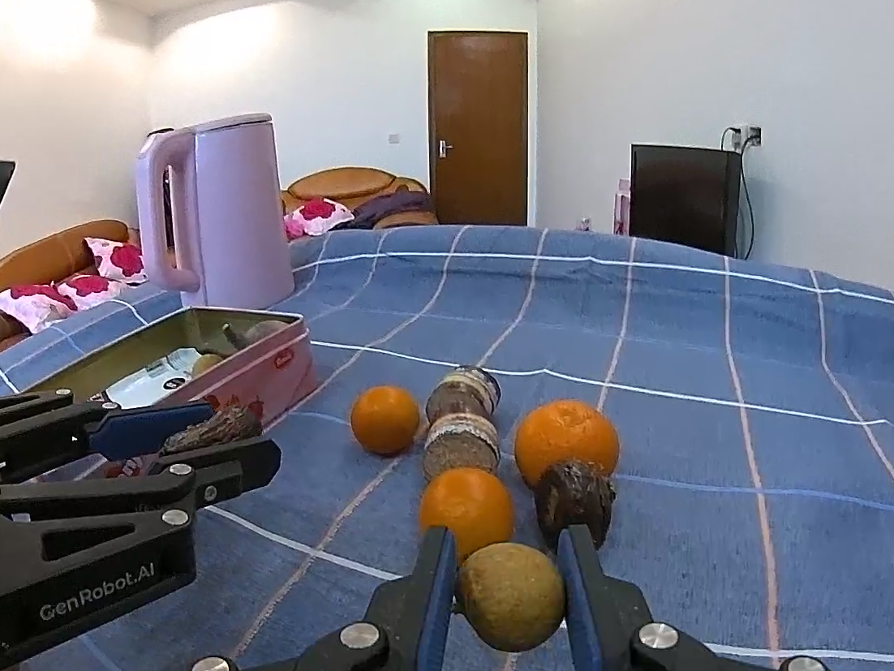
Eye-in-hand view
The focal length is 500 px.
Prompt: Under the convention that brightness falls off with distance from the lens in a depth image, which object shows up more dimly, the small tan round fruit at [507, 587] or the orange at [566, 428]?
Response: The orange.

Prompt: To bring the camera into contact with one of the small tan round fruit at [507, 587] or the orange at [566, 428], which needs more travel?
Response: The orange.

